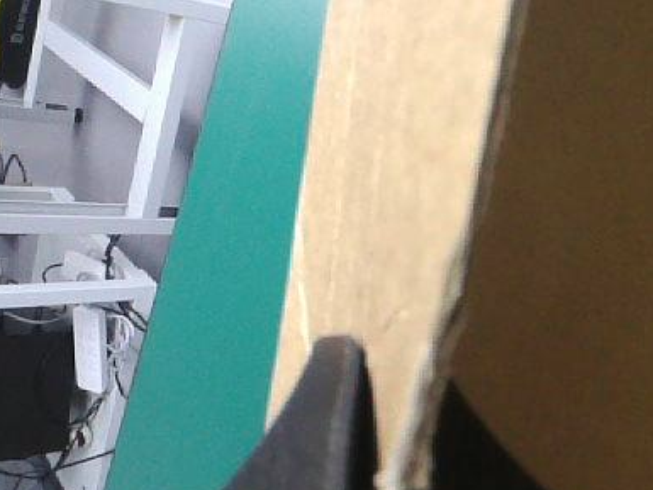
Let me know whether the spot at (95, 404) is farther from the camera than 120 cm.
yes
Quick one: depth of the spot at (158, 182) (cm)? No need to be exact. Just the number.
252
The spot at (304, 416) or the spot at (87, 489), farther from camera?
spot at (87, 489)
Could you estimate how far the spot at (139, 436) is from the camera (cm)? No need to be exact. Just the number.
65
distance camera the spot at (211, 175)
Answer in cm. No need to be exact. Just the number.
57
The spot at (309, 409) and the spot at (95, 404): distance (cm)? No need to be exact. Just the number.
302
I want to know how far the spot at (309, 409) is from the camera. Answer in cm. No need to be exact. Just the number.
10
